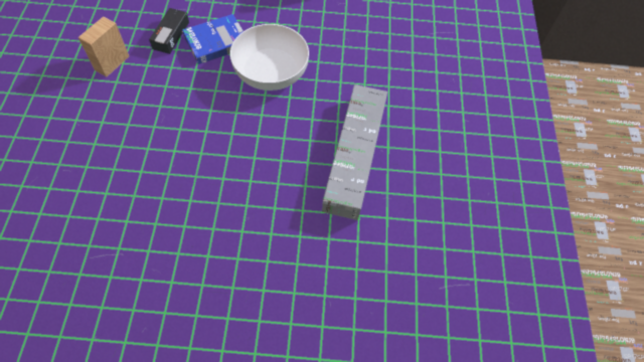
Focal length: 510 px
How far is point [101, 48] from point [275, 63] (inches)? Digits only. 8.7
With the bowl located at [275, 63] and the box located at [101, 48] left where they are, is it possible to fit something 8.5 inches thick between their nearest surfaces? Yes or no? no
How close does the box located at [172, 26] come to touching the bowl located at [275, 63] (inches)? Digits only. 3.6
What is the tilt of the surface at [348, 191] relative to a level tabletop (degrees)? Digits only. 0
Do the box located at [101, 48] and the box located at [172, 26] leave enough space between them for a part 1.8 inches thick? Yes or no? no
